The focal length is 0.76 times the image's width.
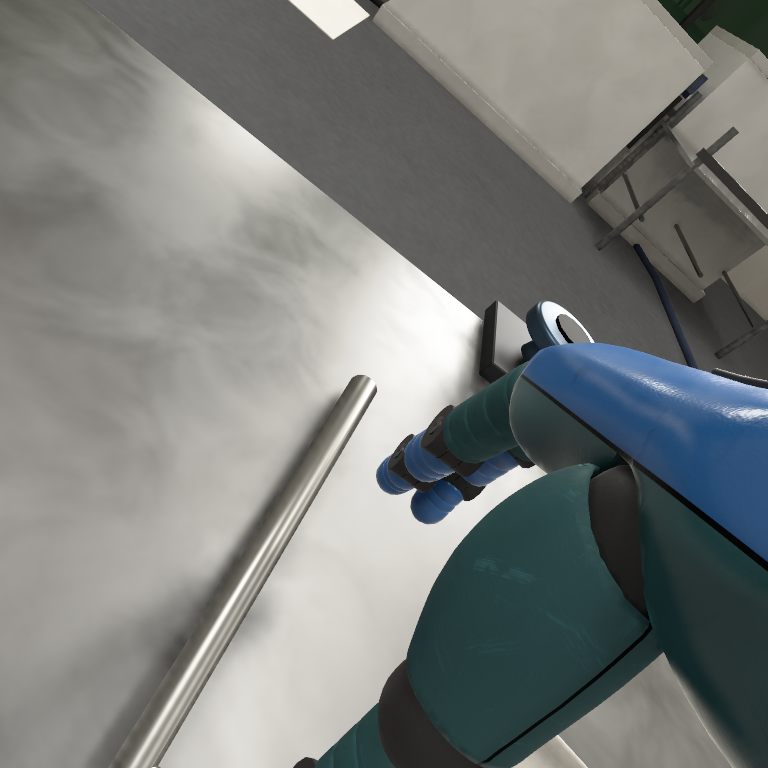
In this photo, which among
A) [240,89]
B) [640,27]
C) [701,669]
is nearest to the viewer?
[701,669]

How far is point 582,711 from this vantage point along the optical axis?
3.29 inches

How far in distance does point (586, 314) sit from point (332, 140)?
1.720 metres

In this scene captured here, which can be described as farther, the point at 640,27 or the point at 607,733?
the point at 640,27

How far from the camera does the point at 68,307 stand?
0.801 ft

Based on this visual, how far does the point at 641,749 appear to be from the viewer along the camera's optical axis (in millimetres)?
304

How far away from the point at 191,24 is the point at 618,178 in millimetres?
3743

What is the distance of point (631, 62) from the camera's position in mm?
4067

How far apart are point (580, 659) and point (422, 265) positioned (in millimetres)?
2427

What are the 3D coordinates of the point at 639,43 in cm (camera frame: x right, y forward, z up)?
(172.1, 399.3, 229.4)

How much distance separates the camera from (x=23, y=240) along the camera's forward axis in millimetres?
249

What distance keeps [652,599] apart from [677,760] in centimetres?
32.6

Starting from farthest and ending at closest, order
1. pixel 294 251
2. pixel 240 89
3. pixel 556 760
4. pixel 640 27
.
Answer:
pixel 640 27 → pixel 240 89 → pixel 294 251 → pixel 556 760

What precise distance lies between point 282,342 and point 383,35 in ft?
14.845

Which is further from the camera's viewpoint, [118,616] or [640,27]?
[640,27]

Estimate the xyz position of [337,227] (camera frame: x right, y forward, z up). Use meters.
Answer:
(-0.033, 0.420, 0.111)

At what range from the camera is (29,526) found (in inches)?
7.41

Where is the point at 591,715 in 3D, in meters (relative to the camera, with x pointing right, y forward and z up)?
(0.103, 0.295, -0.165)

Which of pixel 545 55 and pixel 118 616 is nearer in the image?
pixel 118 616

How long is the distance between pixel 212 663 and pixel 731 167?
18.583ft

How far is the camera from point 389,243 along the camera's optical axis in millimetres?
2375

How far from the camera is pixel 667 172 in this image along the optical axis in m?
4.849

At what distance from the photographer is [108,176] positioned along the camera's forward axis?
304 mm
